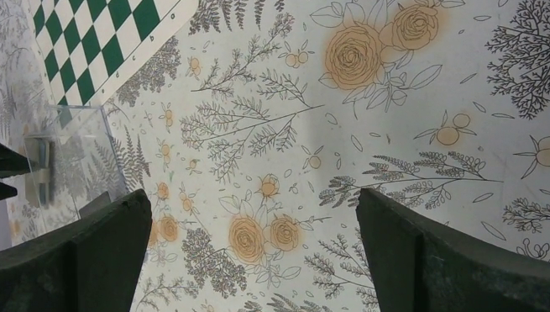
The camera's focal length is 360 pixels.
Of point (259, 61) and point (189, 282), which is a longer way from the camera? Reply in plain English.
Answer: Point (189, 282) is the farther one.
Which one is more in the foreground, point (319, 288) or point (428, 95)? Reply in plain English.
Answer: Should be point (428, 95).
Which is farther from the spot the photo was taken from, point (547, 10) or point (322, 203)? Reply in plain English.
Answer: Point (322, 203) is farther.
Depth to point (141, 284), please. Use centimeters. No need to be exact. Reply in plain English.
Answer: That's 42 centimeters.
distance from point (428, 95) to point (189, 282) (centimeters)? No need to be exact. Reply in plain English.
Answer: About 28 centimeters.
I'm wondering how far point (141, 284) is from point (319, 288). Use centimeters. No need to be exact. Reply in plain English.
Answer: 24 centimeters or so.
